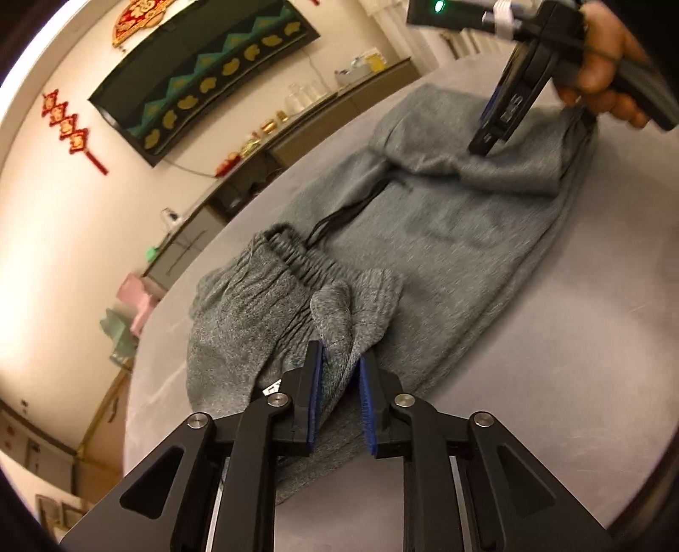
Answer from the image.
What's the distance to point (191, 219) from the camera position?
1328 mm
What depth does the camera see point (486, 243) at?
158 mm
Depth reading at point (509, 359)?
120 mm
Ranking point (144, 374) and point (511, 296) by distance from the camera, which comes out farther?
point (144, 374)
